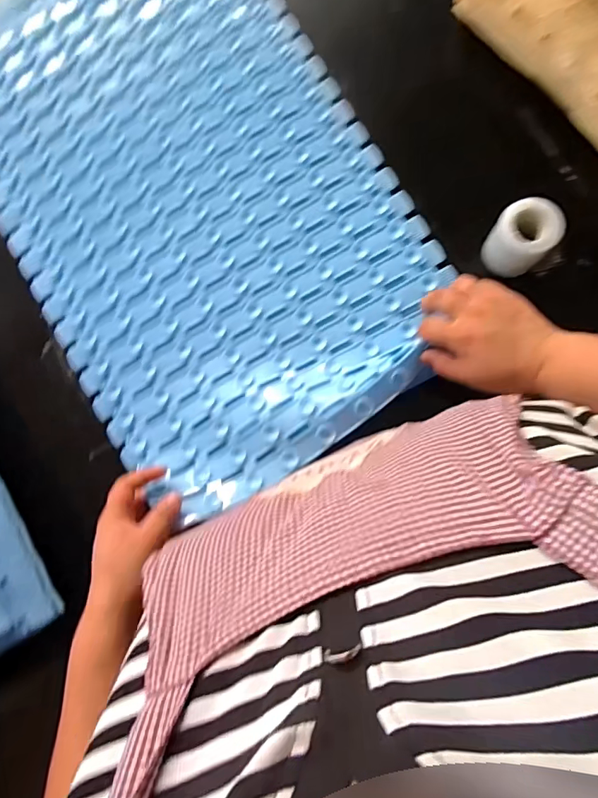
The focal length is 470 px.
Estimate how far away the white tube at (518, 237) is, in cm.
50.8
